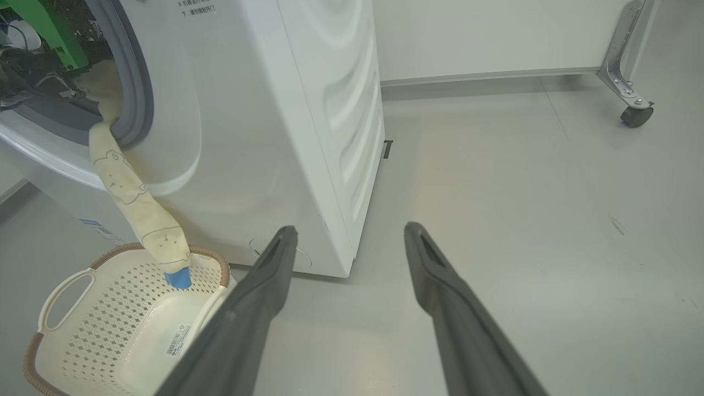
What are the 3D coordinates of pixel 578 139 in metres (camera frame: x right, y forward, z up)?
(0.538, 0.640, 0.140)

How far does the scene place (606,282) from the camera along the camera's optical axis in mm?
423

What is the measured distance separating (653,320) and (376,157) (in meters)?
0.54

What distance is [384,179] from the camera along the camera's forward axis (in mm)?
658

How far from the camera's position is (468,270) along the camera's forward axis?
0.47 metres

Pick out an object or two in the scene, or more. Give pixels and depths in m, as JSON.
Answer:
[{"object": "grey gasket", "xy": [137, 82], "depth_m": 0.271}, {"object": "caster wheel", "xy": [637, 115], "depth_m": 0.614}, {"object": "cream basket", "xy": [98, 330], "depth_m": 0.445}, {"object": "white washing machine", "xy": [308, 109], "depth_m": 0.286}, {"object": "white wall panel", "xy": [483, 38], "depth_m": 0.691}]

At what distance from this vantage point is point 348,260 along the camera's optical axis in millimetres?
454

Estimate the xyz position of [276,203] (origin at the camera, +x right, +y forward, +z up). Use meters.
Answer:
(-0.098, 0.348, -0.008)

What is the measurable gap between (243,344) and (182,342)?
521 mm

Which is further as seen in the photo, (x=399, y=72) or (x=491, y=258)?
(x=399, y=72)

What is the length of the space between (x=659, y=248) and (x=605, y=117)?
0.40 metres

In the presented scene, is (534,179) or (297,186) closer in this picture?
(297,186)

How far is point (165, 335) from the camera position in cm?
48.1

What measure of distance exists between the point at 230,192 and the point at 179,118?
103mm

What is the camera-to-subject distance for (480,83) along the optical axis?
0.87 metres

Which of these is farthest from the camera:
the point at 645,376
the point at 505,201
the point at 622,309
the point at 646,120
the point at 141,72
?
the point at 646,120

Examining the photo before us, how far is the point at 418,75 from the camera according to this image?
774mm

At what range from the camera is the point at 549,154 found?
622 millimetres
